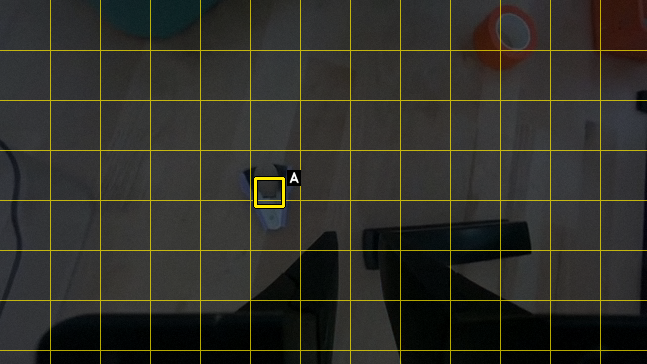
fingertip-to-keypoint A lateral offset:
left by 2.3 inches
